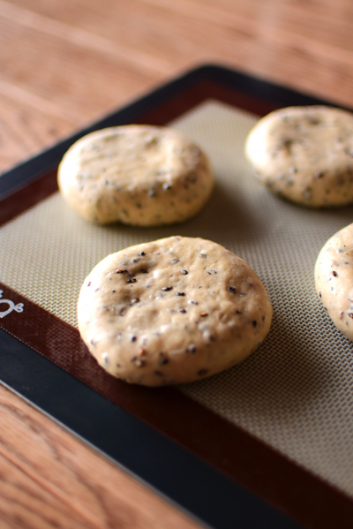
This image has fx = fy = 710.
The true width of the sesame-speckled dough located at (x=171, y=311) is ninety-seven millimetres.
